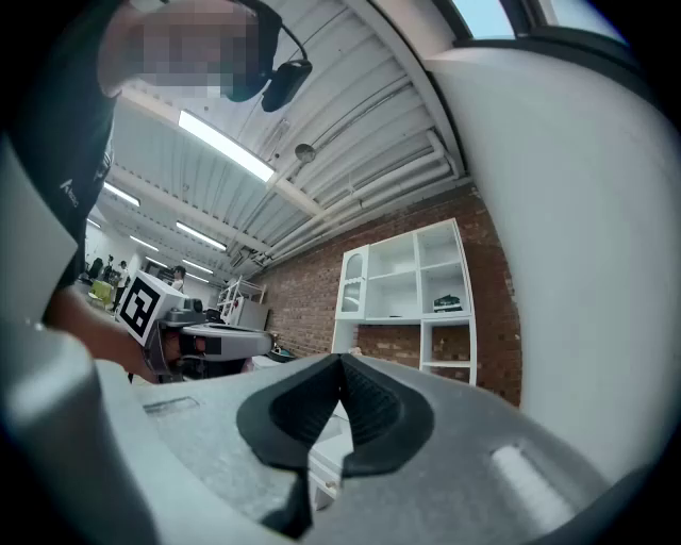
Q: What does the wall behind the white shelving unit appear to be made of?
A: Reddish-brown brick
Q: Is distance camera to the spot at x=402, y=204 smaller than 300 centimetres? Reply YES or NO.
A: YES.
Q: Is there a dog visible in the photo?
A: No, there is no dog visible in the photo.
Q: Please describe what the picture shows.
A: The picture shows a wide-angle view past dark gripper fingers into a large indoor room, with a person in dark clothing holding a device bearing a black-and-white marker on the left and a white shelving unit farther back.
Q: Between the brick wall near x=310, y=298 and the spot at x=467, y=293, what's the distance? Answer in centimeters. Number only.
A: 204
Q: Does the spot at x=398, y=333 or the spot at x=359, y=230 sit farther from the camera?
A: spot at x=359, y=230
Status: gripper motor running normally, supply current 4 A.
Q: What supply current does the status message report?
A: 4 A
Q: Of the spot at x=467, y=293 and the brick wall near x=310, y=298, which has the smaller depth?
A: spot at x=467, y=293
